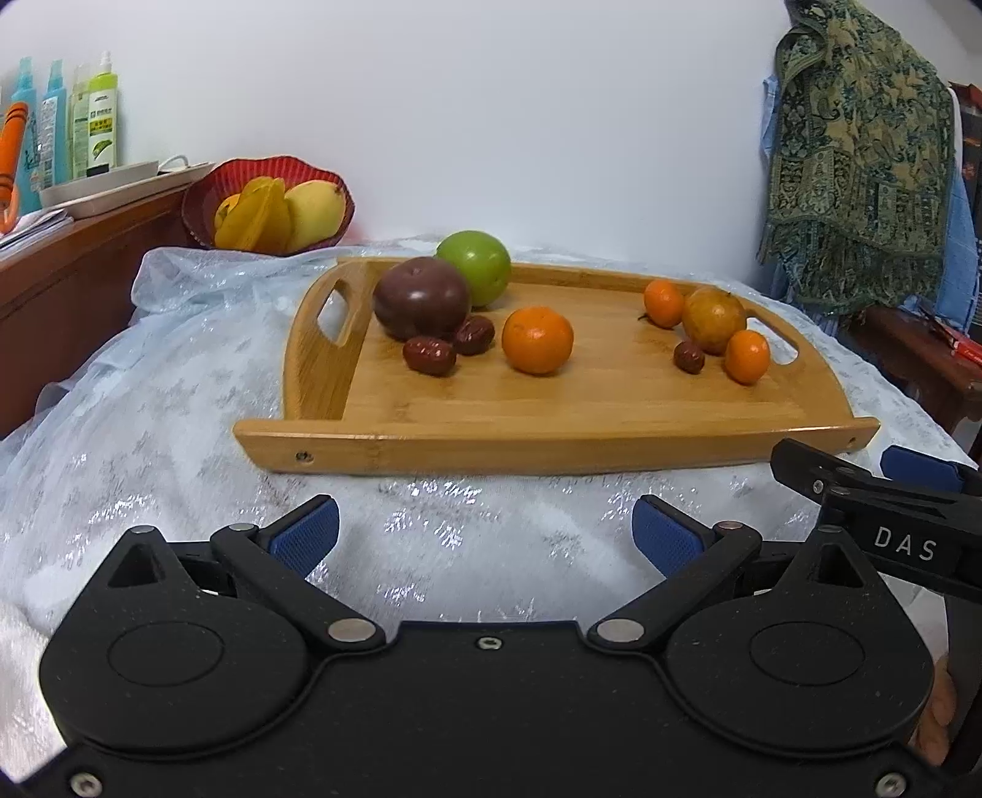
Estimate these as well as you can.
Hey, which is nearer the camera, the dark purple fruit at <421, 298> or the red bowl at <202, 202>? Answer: dark purple fruit
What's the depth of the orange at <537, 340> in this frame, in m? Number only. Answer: 0.258
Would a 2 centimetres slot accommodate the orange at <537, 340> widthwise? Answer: No
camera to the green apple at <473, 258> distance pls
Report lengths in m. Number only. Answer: 0.322
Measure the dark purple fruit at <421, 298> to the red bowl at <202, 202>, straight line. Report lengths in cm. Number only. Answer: 39.6
